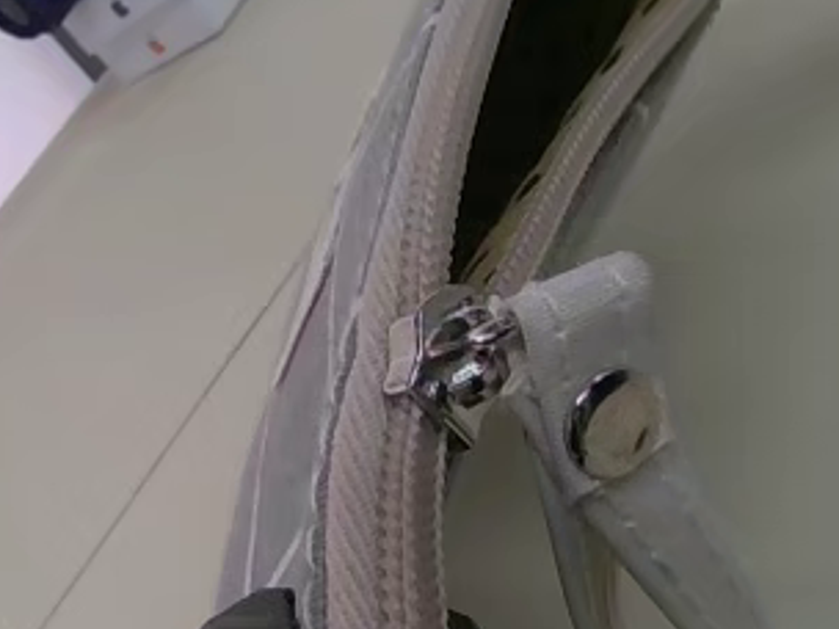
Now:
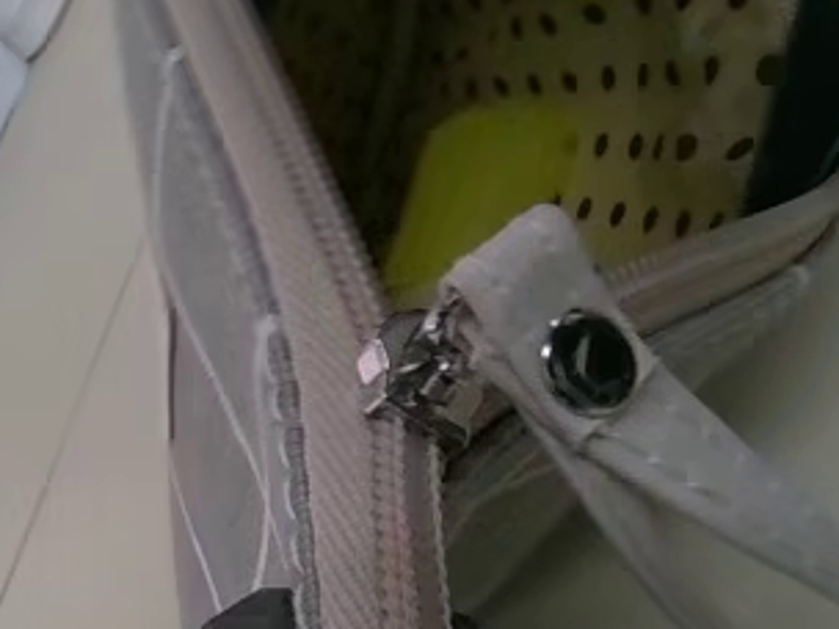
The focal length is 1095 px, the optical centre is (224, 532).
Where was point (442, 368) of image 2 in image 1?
on the gripper
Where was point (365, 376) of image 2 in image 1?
moved
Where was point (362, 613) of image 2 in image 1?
moved
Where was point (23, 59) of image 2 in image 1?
out of view
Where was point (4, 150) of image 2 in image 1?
out of view
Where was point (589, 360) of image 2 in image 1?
on the gripper
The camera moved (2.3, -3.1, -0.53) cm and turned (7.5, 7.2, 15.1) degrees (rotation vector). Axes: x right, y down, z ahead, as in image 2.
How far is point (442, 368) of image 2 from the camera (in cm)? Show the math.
In image 1: it moves with the camera, so can't triangulate
Depth ≈ 6.8 cm
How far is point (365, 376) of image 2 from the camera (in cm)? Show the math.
In image 1: it moved, so can't triangulate
Depth ≈ 7.2 cm
